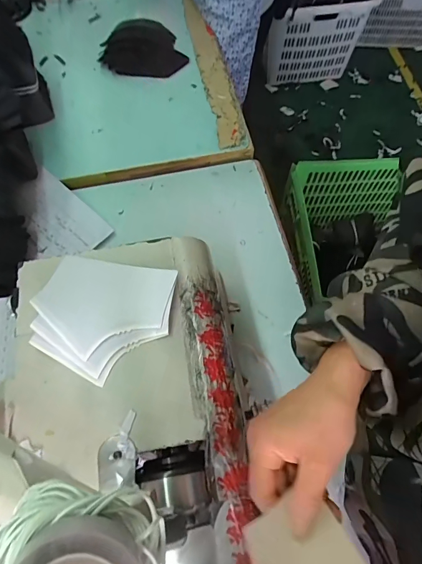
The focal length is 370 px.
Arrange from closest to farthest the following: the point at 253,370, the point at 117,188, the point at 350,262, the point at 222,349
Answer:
the point at 222,349 < the point at 253,370 < the point at 117,188 < the point at 350,262

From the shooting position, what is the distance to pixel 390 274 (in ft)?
1.043

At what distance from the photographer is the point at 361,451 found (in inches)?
14.39

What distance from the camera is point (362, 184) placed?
1.269 meters

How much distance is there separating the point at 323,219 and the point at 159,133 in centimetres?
92.4

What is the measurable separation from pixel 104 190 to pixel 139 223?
0.297 ft

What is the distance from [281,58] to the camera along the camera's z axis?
72.77 inches

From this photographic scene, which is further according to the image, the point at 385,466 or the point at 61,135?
the point at 61,135

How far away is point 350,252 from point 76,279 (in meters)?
1.218

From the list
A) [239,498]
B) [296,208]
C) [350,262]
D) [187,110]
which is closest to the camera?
[239,498]

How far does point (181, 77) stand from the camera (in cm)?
74.5

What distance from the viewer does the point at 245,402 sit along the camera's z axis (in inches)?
19.13

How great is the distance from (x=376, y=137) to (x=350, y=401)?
186.1 centimetres

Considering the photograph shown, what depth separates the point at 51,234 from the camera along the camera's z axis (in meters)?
0.606

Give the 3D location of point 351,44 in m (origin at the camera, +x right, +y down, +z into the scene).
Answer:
(0.742, -1.254, 1.966)

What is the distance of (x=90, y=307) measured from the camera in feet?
1.280

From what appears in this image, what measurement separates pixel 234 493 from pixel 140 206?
454 millimetres

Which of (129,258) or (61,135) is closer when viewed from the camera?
(129,258)

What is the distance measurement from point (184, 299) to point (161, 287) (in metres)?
0.028

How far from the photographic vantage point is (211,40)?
0.783m

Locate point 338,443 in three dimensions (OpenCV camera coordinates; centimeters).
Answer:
(9.1, 11.5, 26.5)

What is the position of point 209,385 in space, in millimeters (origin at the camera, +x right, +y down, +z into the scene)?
(-1, 101, 360)

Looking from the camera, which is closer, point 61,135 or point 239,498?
point 239,498
